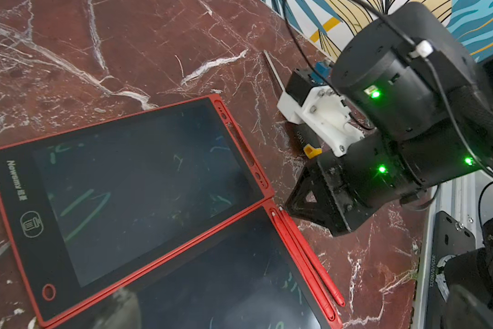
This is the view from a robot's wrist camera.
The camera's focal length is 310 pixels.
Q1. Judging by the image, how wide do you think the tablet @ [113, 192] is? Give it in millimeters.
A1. I'd estimate 142 mm.

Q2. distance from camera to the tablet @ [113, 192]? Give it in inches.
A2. 11.2 in or so.

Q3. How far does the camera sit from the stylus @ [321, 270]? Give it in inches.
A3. The depth is 13.4 in.

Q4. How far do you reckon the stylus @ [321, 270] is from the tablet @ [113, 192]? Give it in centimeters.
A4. About 22.5 cm, straight-line.

